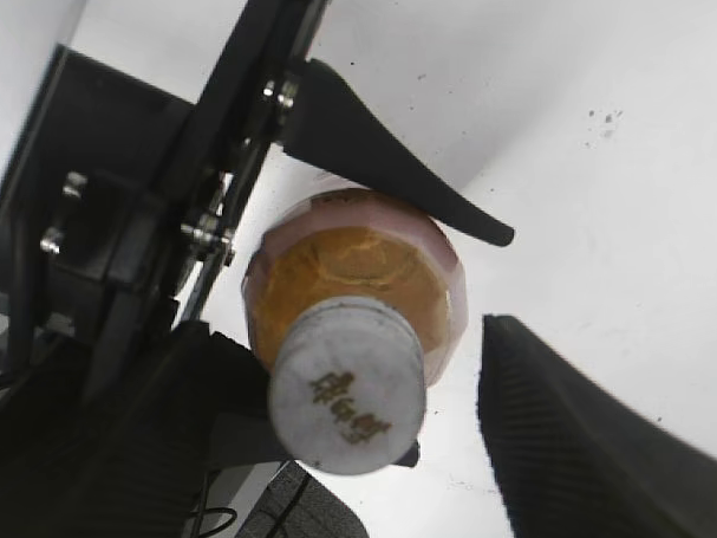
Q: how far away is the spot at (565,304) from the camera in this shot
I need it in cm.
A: ~32.7 cm.
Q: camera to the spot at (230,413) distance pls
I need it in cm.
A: ~14.2 cm.
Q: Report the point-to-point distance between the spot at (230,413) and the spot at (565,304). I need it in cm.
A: ~23.7 cm.
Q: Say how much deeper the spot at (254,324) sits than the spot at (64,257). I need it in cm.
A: ~2.9 cm.
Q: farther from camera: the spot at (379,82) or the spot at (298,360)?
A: The spot at (379,82).
